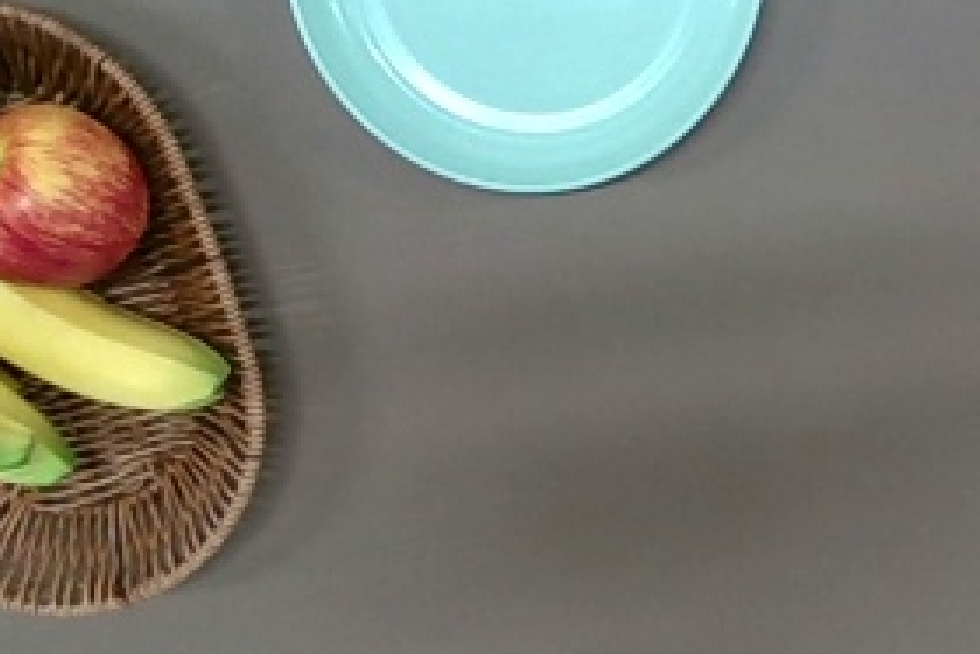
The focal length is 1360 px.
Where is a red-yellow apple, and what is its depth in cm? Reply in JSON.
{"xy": [47, 201], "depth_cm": 52.4}
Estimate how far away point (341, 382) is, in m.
0.612
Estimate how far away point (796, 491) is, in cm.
61.5
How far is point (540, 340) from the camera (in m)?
0.605
